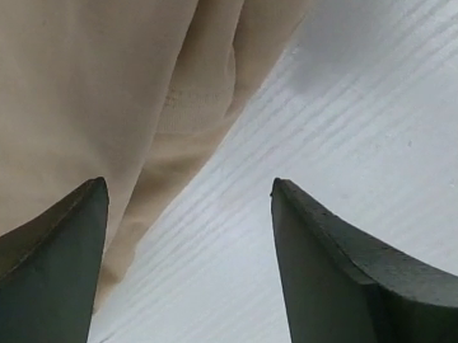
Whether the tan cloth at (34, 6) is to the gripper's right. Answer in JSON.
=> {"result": false}
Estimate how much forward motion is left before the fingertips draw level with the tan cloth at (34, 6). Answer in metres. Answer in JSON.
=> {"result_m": 0.041}
